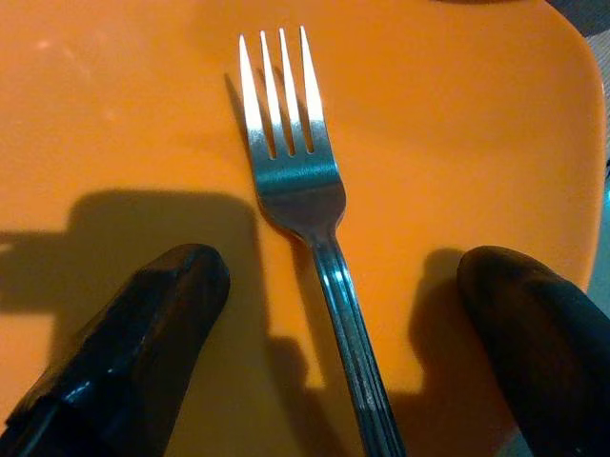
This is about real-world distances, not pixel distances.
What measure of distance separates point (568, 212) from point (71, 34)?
0.568ft

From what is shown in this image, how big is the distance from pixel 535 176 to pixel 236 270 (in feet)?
0.306

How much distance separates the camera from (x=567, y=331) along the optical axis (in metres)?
0.065

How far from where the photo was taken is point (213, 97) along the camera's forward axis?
13.0 cm

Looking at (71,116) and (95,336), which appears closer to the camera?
(95,336)

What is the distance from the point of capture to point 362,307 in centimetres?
10.2

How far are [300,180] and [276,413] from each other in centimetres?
6.2

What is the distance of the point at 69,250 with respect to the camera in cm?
10.7

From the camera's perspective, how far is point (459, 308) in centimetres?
10.2

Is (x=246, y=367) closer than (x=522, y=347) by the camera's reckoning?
No

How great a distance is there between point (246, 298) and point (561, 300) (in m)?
0.071

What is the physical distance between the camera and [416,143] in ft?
0.407

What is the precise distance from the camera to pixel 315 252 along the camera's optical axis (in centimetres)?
10.1

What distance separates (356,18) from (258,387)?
0.130 m

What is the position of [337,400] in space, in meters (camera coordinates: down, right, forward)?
(0.041, 0.007, 0.092)

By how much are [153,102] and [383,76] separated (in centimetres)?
7.8

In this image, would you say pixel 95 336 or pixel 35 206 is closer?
pixel 95 336

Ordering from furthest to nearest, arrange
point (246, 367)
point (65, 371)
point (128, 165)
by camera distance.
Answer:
point (128, 165) > point (246, 367) > point (65, 371)

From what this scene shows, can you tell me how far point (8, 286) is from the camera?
0.102 metres

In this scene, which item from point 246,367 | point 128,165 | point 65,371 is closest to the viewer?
point 65,371

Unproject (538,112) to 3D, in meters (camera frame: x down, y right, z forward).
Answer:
(-0.037, 0.075, 0.125)

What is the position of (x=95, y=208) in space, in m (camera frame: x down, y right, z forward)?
(-0.005, -0.062, 0.113)

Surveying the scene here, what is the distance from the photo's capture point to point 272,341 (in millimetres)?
99
